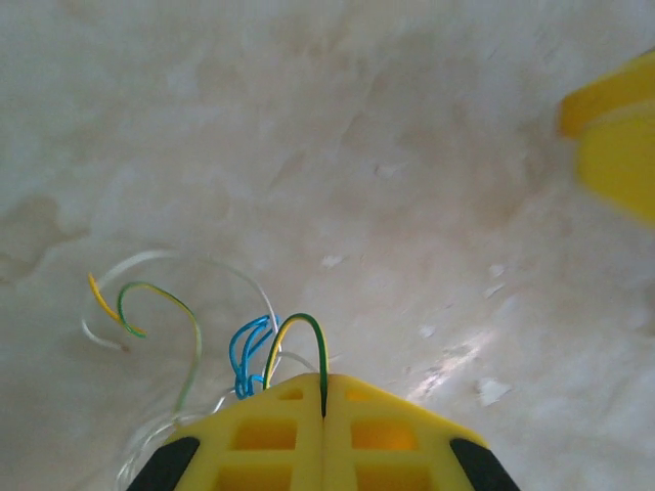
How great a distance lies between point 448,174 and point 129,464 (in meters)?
0.190

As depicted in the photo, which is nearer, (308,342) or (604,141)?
(604,141)

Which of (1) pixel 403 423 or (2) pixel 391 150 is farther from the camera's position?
(2) pixel 391 150

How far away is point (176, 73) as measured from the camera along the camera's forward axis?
0.593 ft

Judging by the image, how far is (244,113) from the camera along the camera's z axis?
0.184 m

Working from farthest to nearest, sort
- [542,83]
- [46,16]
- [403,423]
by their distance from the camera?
[542,83]
[46,16]
[403,423]

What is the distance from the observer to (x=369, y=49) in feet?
0.649

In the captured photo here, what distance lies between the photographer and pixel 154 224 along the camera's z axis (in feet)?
0.564

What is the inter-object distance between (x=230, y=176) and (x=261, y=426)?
129 millimetres

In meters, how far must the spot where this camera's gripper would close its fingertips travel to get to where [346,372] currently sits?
0.088

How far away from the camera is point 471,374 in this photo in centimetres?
18.7

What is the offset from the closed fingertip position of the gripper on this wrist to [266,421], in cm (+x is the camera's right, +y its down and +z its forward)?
(-1.0, -0.3, -2.2)

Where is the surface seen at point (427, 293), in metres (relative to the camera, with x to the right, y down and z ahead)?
(0.050, 0.021, 0.188)

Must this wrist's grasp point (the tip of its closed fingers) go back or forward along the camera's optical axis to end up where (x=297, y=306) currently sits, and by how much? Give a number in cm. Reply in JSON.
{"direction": "forward", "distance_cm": 8.4}

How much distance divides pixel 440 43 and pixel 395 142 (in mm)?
60

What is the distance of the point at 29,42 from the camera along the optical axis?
172mm

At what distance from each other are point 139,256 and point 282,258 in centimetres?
6.1

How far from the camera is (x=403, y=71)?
200 mm

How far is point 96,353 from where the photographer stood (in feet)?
0.534

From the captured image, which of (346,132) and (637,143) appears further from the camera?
(346,132)

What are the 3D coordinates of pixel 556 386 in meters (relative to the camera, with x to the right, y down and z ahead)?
(0.114, 0.067, 0.193)

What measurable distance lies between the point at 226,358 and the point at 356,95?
135 millimetres

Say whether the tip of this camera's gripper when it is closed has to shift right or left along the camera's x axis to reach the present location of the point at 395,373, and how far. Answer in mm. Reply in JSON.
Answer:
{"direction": "right", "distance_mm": 33}

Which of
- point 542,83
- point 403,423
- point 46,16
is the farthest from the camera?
point 542,83

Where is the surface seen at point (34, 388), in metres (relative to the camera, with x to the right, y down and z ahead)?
(-0.113, 0.055, 0.158)

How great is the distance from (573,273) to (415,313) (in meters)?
0.088

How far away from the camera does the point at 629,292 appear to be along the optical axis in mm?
206
